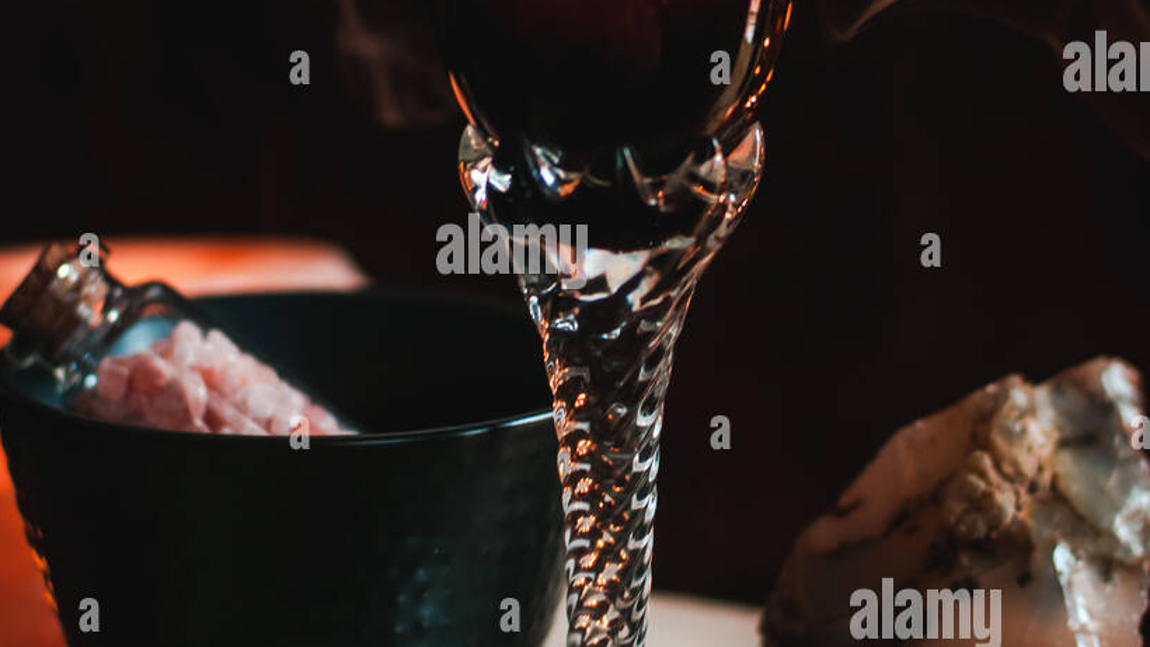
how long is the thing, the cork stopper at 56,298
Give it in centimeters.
2.6 cm

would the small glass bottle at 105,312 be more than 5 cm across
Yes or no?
No

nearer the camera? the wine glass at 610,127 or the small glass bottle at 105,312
The wine glass

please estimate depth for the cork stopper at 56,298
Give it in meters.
0.558 m

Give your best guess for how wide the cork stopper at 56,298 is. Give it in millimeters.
15 mm

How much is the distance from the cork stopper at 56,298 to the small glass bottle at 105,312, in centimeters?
1.4 cm

